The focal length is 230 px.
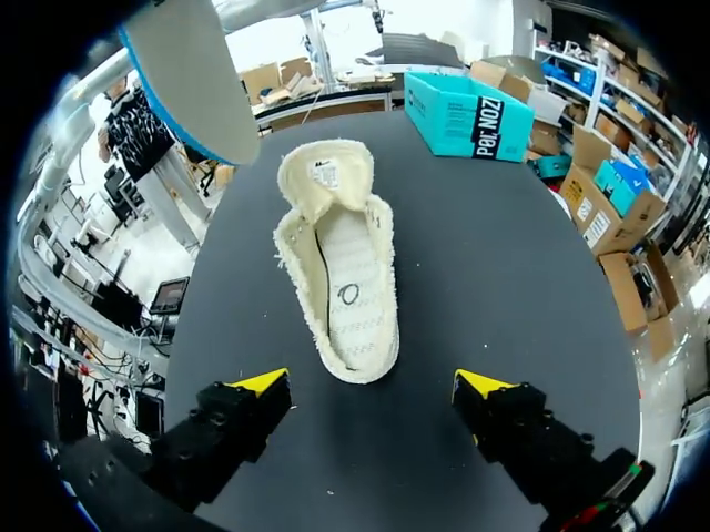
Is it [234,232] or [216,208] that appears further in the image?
[216,208]

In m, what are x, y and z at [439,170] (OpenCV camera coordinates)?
(0.130, -0.211, 0.386)

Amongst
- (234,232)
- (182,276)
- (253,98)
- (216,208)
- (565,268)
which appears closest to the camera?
(565,268)

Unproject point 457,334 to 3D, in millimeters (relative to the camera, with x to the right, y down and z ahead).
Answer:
(91, 53, 226)

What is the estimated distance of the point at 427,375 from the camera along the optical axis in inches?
8.19

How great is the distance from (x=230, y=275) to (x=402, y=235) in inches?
9.88

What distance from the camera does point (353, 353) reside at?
207 millimetres

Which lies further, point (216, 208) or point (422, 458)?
point (216, 208)

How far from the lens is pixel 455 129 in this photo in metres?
0.355

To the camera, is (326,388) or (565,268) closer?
(326,388)

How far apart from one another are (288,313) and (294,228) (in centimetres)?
10.6

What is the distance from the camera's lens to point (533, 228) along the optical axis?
29.7cm

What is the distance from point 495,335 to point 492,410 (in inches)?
7.21

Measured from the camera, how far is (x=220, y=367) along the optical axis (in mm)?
223

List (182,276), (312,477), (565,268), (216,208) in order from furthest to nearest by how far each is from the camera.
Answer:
(182,276)
(216,208)
(565,268)
(312,477)

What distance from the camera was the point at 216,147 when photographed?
91mm

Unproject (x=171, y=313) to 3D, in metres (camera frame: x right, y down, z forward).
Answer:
(-0.901, 0.137, 0.764)

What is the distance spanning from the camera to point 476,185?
0.357 metres

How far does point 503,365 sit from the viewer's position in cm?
20.2

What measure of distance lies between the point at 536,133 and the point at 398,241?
1863 mm

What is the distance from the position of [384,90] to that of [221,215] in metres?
1.200

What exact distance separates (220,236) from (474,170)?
0.490 m

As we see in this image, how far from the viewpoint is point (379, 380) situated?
8.24 inches
